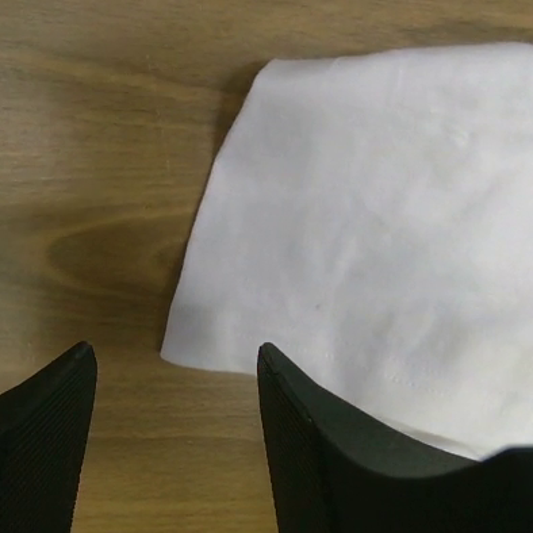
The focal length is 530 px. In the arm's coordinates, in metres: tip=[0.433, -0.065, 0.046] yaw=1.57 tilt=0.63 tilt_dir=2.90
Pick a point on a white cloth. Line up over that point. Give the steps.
White cloth: at (410, 223)
Going straight down, the gripper lands at: (162, 323)
Gap right in the image ≈ 0.078 m
Gap up in the image ≈ 0.033 m
Image right, in the arm's axes = (cos(yaw), sin(yaw)) = (cos(1.57), sin(1.57)) = (0.001, 1.000)
Image up, in the arm's axes = (-sin(yaw), cos(yaw)) = (-1.000, 0.001)
Move = gap right × image right + gap up × image up = 0.078 × (0.001, 1.000) + 0.033 × (-1.000, 0.001) = (-0.033, 0.078) m
Goal = tip + move = (0.433, -0.065) + (-0.033, 0.078) = (0.400, 0.013) m
Distance to move = √((-0.033)² + 0.078²) = 0.085 m
Lined up before moving (within 0.02 m)? 0.085 ≥ 0.02, so no
